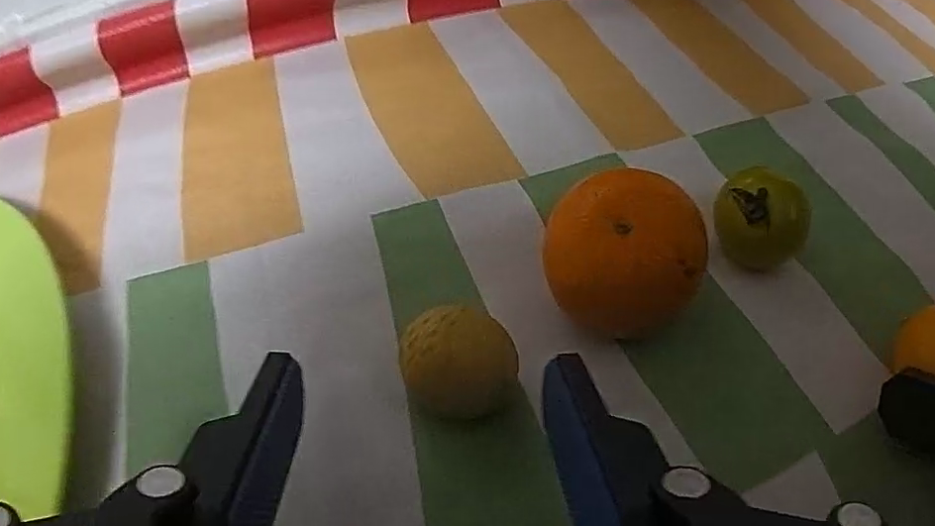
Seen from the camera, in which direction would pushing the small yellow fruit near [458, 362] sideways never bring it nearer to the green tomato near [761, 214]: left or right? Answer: Left.
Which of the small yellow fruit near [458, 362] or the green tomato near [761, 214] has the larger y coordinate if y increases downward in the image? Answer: The small yellow fruit.
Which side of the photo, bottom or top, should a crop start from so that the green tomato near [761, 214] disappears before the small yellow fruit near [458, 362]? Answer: Top.
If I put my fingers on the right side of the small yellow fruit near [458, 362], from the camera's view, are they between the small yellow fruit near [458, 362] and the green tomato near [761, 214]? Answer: Yes.
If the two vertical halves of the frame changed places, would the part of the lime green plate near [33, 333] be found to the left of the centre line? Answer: No.
